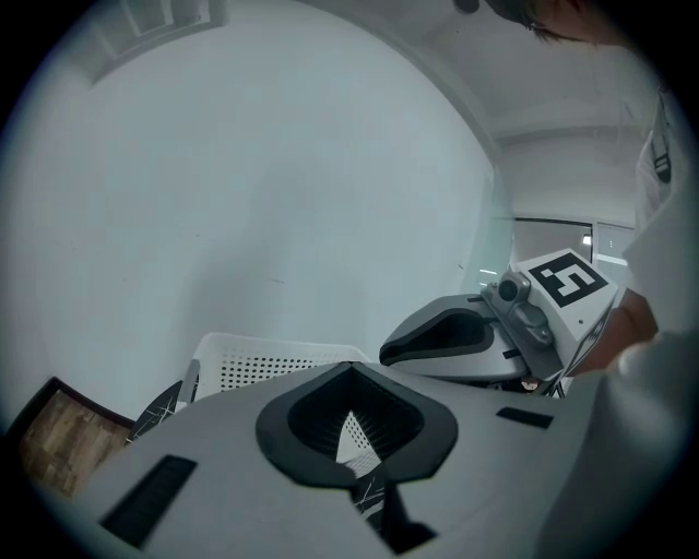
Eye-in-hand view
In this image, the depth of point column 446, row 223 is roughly 33.6 in.
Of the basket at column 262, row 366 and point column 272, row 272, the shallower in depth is the basket at column 262, row 366.
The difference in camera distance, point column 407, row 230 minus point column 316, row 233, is 6.9 in.
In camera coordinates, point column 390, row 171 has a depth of 24.9 in.
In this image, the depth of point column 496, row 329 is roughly 4.3 in.
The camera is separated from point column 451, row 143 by 30.2 in.
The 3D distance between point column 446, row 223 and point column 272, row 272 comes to 37.0 in.
